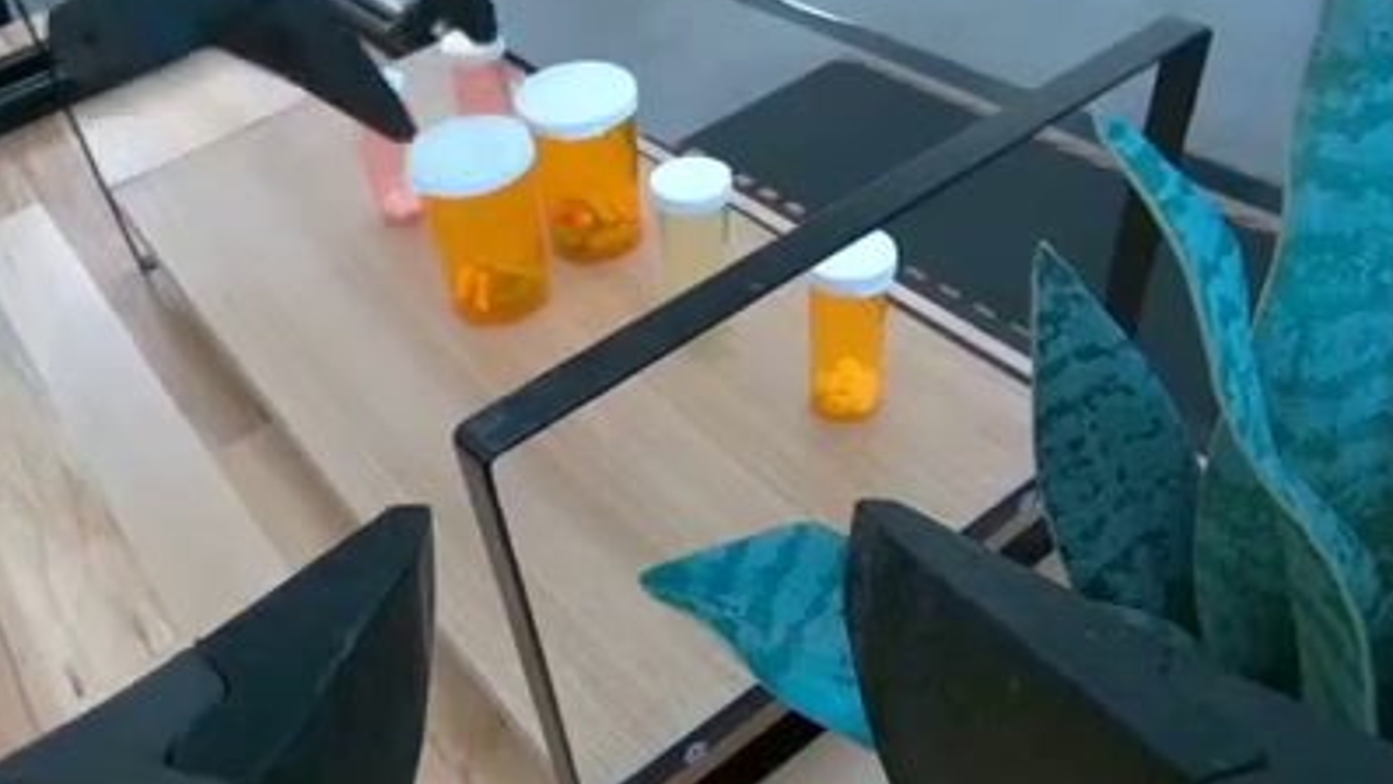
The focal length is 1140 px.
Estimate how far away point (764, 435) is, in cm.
36.8
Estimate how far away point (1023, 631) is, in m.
0.076
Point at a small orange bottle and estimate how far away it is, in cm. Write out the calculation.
Location: (575, 96)
Endpoints: (568, 63), (616, 253)
Span in pixels = √((616 − 568)² + (253 − 63)²) = 196 px
Physical span ≈ 7.4 cm
Depth = focal length × physical span ÷ span in pixels = 1140 × 7.4 ÷ 196 = 43.0 cm
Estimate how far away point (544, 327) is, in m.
0.425
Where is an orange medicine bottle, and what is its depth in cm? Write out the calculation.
Location: (474, 148)
Endpoints: (466, 116), (491, 324)
Span in pixels = √((491 − 466)² + (324 − 116)²) = 209 px
Physical span ≈ 7.7 cm
Depth = focal length × physical span ÷ span in pixels = 1140 × 7.7 ÷ 209 = 42.0 cm
